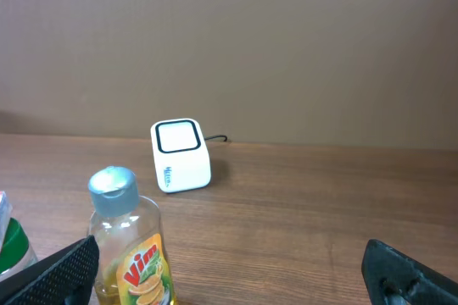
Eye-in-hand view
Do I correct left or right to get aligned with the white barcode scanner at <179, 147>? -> Left
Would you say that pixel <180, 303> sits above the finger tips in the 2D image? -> No
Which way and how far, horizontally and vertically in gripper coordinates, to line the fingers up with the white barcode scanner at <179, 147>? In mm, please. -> Left: 89 mm / down: 115 mm
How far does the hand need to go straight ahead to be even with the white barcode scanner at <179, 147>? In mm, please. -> Roughly 353 mm
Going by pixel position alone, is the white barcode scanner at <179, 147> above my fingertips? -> Yes
